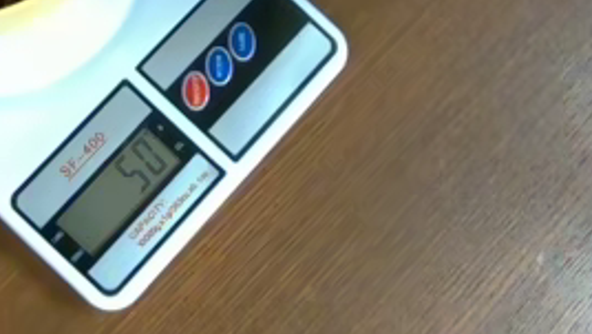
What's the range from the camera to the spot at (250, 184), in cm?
Approx. 30.7 centimetres.
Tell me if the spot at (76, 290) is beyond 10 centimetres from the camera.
Yes.
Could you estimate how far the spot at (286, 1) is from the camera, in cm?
Approx. 30.7 centimetres.
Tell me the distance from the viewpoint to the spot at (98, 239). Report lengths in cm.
Approx. 27.2 centimetres.
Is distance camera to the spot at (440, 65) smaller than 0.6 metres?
Yes.
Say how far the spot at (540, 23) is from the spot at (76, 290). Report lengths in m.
Approx. 0.237 metres.
